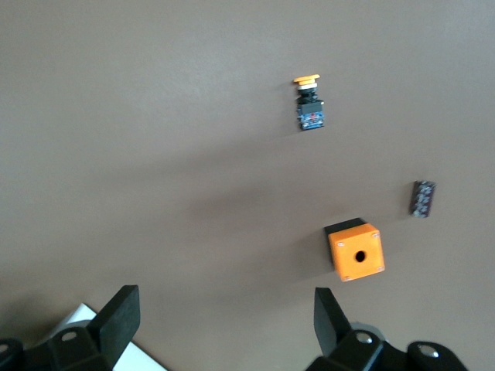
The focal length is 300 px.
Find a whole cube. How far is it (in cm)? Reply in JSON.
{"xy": [356, 251], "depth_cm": 49.0}
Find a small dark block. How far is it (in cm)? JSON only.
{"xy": [424, 199], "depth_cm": 52.0}
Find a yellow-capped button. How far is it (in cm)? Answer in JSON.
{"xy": [309, 103], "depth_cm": 45.8}
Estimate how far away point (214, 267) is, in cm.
54.4
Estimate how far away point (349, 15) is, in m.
0.457
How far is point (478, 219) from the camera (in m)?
0.568
